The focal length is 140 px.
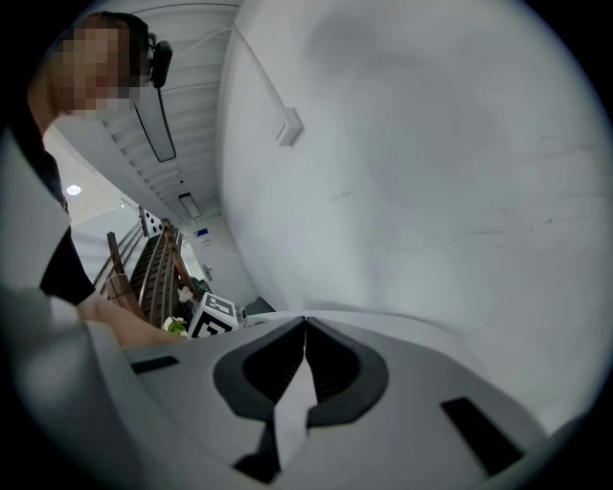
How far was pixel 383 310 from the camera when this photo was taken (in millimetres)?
350

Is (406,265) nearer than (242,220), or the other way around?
(406,265)

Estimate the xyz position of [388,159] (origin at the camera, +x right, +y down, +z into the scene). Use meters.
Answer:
(0.144, -0.151, 0.217)

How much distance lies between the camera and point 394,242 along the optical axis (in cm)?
27.2

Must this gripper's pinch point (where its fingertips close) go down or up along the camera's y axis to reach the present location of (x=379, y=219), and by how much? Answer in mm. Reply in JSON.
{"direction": "up", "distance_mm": 104}

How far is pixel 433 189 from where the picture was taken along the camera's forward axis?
0.179m

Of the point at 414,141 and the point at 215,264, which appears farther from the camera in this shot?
the point at 215,264

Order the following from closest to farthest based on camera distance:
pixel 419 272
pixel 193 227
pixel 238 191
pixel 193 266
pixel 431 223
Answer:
pixel 431 223 → pixel 419 272 → pixel 238 191 → pixel 193 227 → pixel 193 266

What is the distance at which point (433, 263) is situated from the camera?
0.216m

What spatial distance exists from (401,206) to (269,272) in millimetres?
1206

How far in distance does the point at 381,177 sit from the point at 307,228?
0.310 meters

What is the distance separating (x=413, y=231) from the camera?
0.232 metres

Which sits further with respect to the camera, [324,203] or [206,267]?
[206,267]

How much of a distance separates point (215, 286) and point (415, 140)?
314.3cm

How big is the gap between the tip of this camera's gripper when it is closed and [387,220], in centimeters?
25.3

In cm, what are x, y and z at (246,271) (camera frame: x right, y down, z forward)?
(-126.5, 56.8, 285.2)

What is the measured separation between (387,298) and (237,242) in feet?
8.633

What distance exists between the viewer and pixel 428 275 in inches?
9.03

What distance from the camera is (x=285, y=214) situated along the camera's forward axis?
1.985 feet

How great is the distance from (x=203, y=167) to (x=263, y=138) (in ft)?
6.803

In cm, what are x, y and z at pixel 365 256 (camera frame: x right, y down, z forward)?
(14.5, 3.0, 34.8)

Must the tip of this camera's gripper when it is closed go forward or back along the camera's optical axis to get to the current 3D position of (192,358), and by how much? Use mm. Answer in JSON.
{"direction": "back", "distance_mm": 57}

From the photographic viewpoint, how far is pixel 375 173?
248 mm

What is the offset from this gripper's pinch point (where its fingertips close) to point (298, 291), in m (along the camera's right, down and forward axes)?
(-0.049, 0.233, 0.742)

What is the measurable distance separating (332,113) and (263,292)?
2.269m

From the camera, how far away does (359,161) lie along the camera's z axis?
0.864 ft

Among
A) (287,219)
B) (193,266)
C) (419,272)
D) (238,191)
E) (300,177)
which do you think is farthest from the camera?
(193,266)
